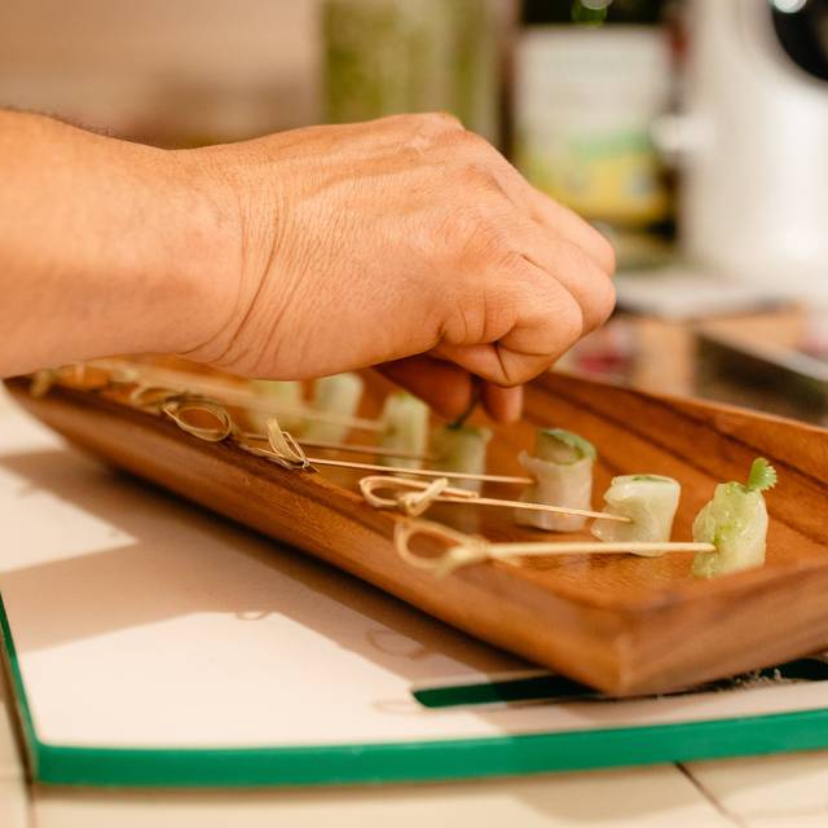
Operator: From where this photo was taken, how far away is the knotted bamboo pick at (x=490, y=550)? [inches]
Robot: The z-distance from the camera to the knotted bamboo pick at (x=490, y=550) is 22 inches.
